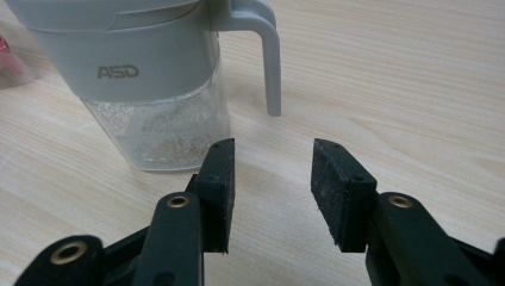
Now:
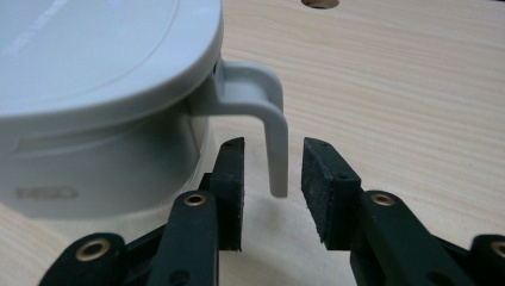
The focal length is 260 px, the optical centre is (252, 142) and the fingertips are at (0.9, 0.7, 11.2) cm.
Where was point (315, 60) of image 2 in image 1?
[305, 25]
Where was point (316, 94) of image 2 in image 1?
[306, 51]
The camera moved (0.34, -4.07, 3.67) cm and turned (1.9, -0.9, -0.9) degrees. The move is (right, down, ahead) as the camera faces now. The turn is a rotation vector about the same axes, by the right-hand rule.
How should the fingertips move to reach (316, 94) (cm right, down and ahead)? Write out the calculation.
Same point in image 1: (306, 51)
Lens distortion: small
Corrected for the turn = (306, 51) rotated by (-1.9, 0.9, 0.9) degrees = (311, 61)
Disparity in y = 61 - 94 = -33 px
Pixels from centre = 61 - 142 = -81 px
Depth = (focal length * move down - pixels from centre * move ahead) / disparity = (260 * (-4.07) - (-81) * 3.67) / (-33) = (-1058.2 - (-297.27)) / (-33) = -760.93 / (-33) = 23.1 cm
Right of the camera = (x - centre x) * depth / focal length = (316 - 252) * 23.1 / 260 = 5.7 cm
Down from the camera = (y - centre y) * depth / focal length = (94 - 142) * 23.1 / 260 = -4.3 cm
From the fingertips = (right, down, depth) - fingertips = (5.7, -4.3, 23.1) - (0.9, 0.7, 11.2) = (4.8, -5.0, 11.9) cm
Between the fingers? no
